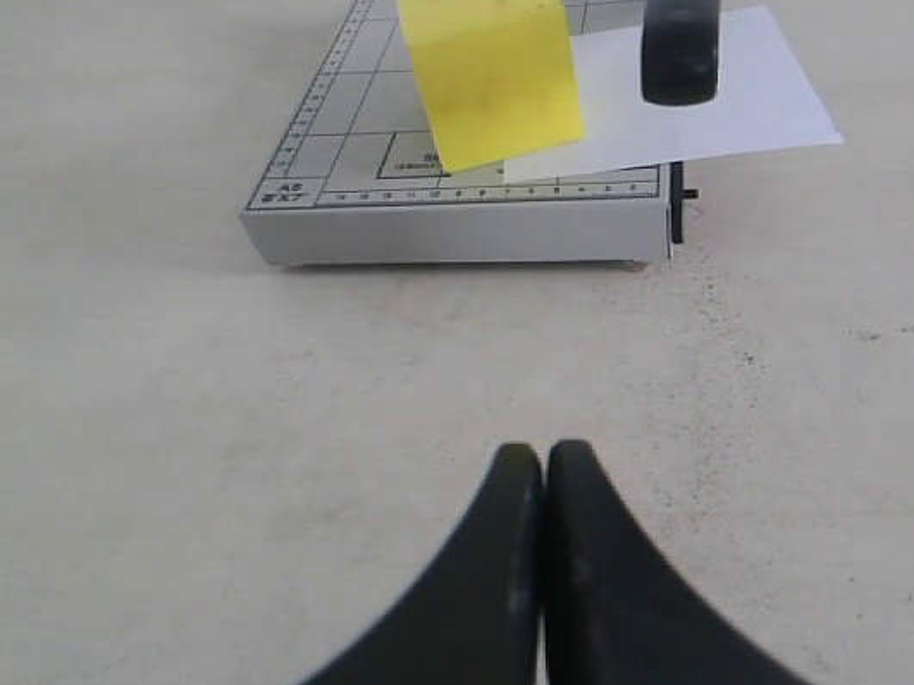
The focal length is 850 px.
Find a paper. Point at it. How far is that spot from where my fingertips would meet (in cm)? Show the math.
Where the fingertips would meet: pixel (544, 499), depth ≈ 12.0 cm
Paper: pixel (484, 18), depth ≈ 31.3 cm
Forward = object depth − fingertip depth = 31.3 − 12.0 = 19.3 cm
Right of the fingertips ≈ -2.3 cm
Down from the fingertips ≈ -12.6 cm
Straight-line distance = √(forward² + right² + down²) = √(19.3² + (-2.3)² + (-12.6)²) = 23.2 cm
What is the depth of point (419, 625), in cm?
7.3
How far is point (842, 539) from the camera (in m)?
0.259
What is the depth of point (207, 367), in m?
0.346
